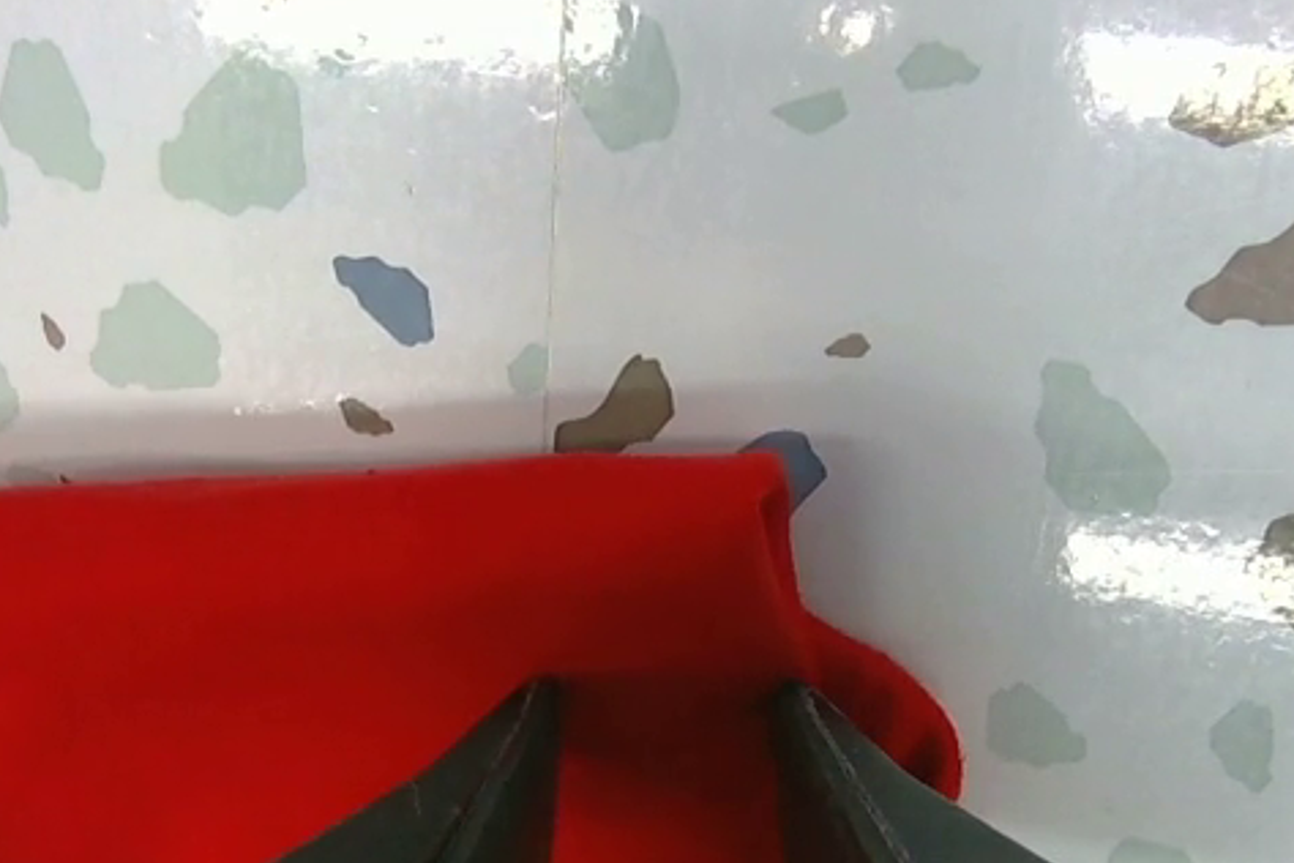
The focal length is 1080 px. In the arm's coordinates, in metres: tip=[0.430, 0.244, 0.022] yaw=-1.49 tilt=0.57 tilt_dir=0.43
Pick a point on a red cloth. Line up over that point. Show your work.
Red cloth: at (121, 692)
Going straight down, the gripper lands at: (664, 708)
Error right in the picture ≈ -0.084 m
Error up in the picture ≈ -0.003 m
Picture right, in the arm's axes = (cos(yaw), sin(yaw)) = (cos(-1.49), sin(-1.49)) = (0.081, -0.997)
Picture up, in the arm's axes = (-sin(yaw), cos(yaw)) = (0.997, 0.081)
Move = error right × picture right + error up × picture up = -0.084 × (0.081, -0.997) + (-0.003) × (0.997, 0.081) = (-0.010, 0.084) m
New position = tip + move = (0.430, 0.244) + (-0.010, 0.084) = (0.420, 0.328) m
Distance to move = √((-0.010)² + 0.084²) = 0.085 m
Lined up already (within 0.02 m)? 0.085 ≥ 0.02, so no
